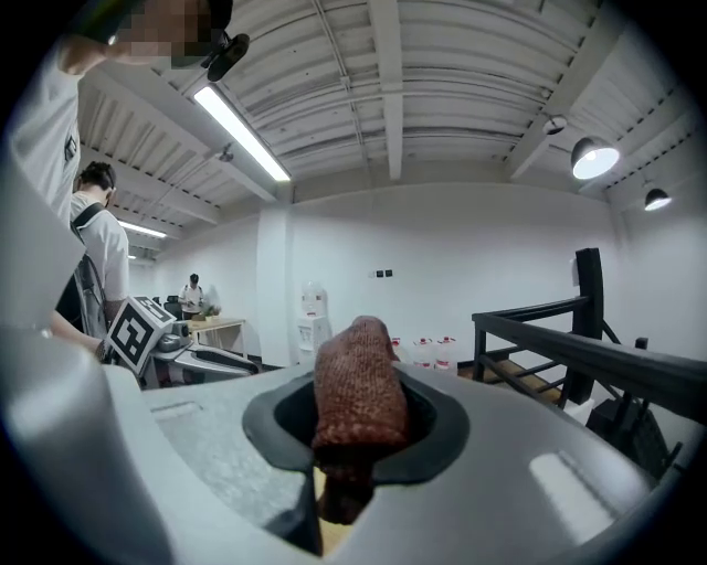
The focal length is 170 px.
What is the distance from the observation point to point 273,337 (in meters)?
2.081

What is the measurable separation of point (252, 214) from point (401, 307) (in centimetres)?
276.5

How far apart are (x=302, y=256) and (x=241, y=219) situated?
1.494m

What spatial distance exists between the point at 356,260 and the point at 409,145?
5.287 ft

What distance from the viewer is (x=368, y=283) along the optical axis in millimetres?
2086

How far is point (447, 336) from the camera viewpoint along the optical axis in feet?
6.044

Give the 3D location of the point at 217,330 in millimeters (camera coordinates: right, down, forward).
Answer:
(-2576, 952, 2491)

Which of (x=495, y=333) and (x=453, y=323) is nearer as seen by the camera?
(x=495, y=333)

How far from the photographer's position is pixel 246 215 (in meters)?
2.496

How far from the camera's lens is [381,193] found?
6.826ft

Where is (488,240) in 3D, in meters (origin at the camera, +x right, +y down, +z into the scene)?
(1.685, -0.499, 1.800)

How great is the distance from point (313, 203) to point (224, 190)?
5.307 feet

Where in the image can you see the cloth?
(357,386)

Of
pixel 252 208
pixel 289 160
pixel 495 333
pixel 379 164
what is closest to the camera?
pixel 495 333

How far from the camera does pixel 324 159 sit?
190.1cm

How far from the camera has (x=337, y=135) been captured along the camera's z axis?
5.048ft

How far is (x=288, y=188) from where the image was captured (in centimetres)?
222.8

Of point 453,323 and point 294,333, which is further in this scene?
point 294,333
